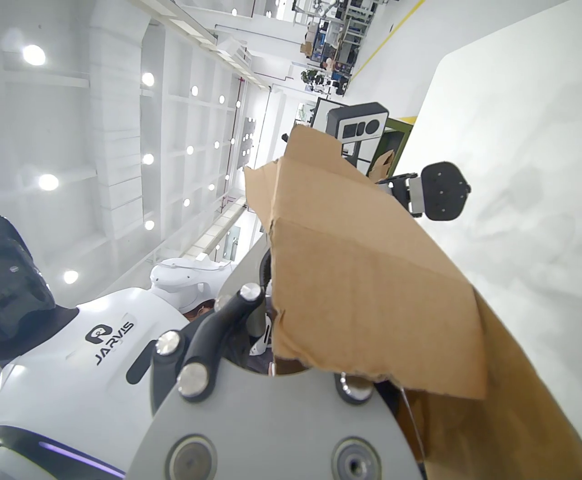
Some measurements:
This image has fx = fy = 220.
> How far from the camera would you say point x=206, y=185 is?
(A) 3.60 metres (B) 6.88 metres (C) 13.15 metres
B
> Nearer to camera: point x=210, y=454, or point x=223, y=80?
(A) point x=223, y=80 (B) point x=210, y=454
B
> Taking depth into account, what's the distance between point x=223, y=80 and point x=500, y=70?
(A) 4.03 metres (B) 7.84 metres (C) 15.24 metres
B
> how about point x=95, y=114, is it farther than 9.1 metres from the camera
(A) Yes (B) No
B
